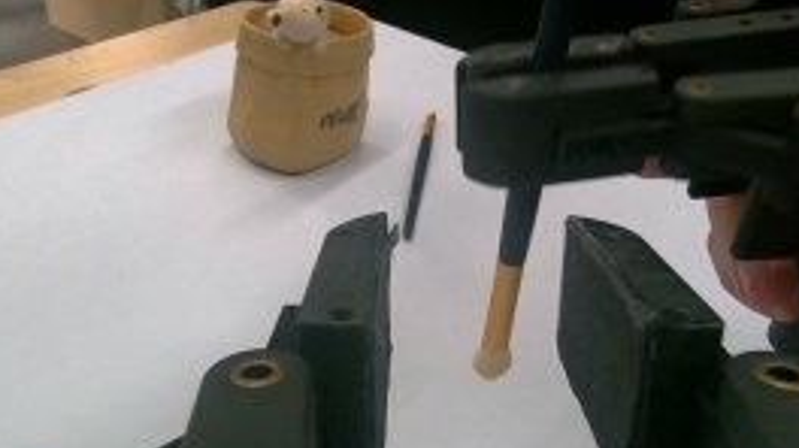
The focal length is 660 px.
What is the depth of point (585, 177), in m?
0.14
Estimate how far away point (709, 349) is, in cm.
7.6
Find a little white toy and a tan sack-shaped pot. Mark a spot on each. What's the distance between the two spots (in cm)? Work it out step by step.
Little white toy: pixel (298, 16), depth ≈ 32.1 cm
Tan sack-shaped pot: pixel (298, 104), depth ≈ 35.4 cm
Offset in the image plane ≈ 3.6 cm
Depth offset = 35.4 - 32.1 = 3.3 cm
Total distance = √(offset in the image plane² + depth offset²) = √(3.6² + 3.3²) = 4.9 cm
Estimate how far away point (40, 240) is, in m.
0.31
